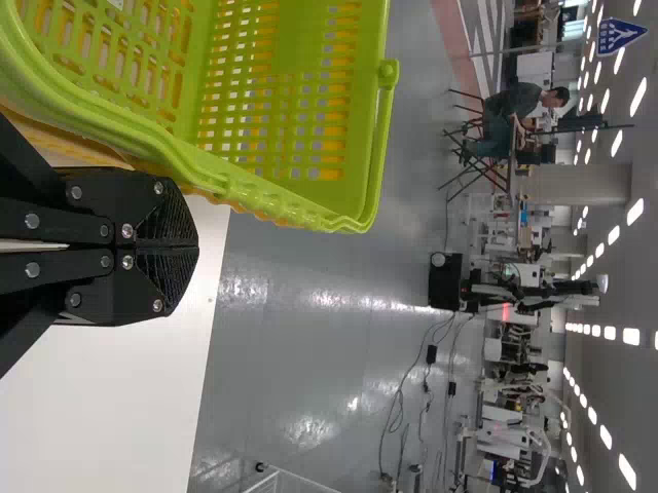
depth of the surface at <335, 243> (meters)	2.293
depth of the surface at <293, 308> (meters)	1.941
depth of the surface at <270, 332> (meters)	1.790
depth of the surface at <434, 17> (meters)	3.920
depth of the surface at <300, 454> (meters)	2.091
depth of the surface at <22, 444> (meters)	0.300
